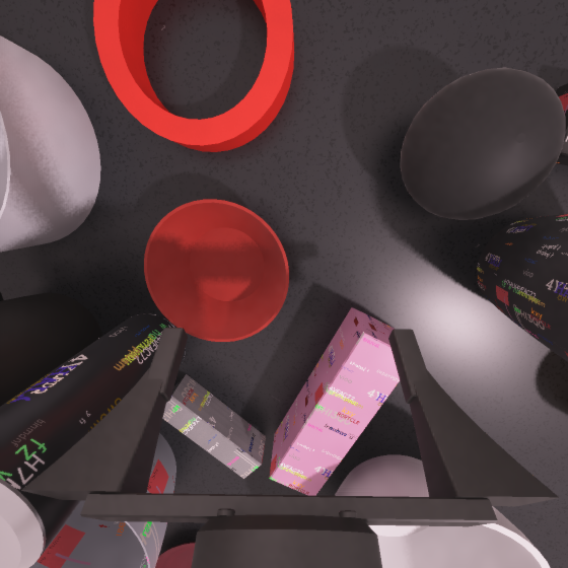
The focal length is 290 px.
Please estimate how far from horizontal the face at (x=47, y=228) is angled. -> approx. 89 deg
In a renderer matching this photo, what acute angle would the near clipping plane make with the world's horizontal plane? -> approx. 17 deg
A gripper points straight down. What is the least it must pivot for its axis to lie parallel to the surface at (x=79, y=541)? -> approx. 12 deg
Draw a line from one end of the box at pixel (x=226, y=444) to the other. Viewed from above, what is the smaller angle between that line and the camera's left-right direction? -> approx. 43 deg
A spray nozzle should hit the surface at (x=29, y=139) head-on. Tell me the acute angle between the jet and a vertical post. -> approx. 90 deg
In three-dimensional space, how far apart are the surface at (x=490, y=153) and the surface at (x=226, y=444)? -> approx. 9.2 inches
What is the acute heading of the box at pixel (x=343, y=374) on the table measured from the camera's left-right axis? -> approx. 64 deg
